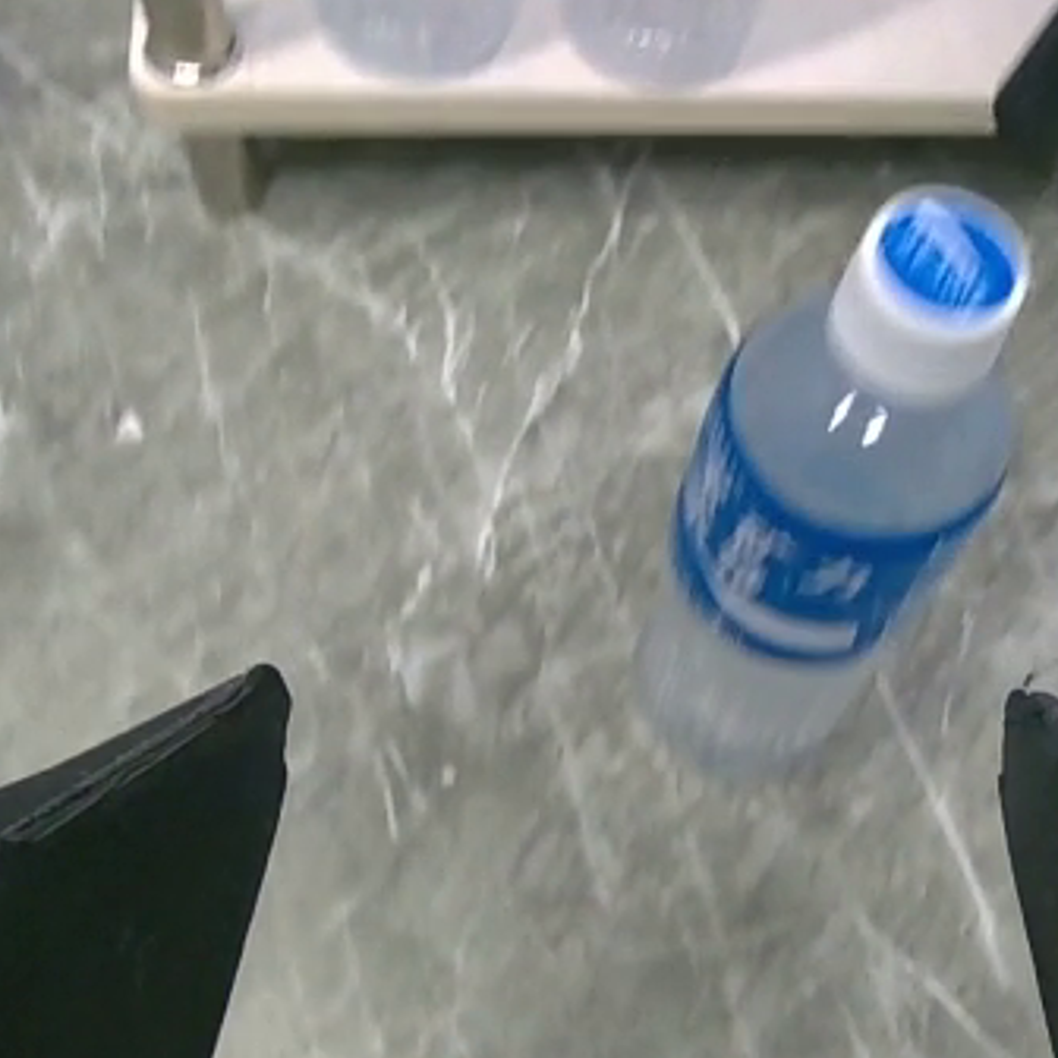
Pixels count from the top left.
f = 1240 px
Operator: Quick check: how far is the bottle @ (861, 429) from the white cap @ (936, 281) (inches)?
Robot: About 1.2 in apart.
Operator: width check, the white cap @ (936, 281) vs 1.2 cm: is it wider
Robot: yes
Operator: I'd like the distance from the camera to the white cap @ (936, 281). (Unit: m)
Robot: Maybe 0.206 m.
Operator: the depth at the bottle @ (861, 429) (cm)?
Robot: Maybe 22.5 cm.
